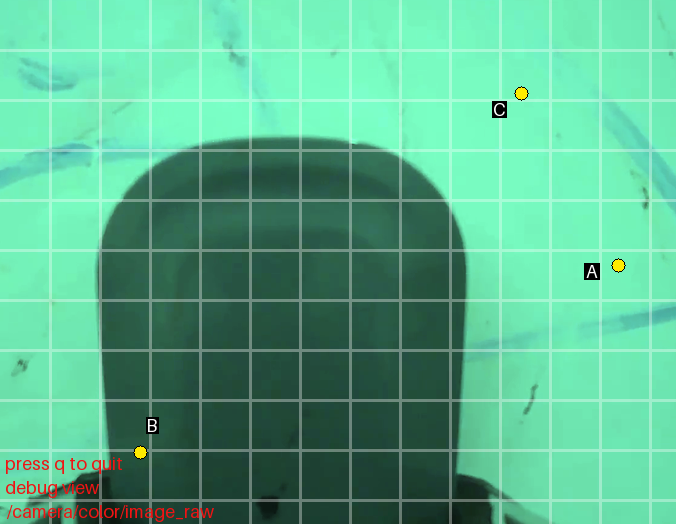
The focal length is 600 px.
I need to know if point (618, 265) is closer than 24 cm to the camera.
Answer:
yes
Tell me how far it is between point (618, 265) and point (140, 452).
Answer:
around 9.9 cm
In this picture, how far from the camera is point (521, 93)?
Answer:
around 11.5 cm
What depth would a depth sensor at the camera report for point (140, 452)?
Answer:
around 9.2 cm
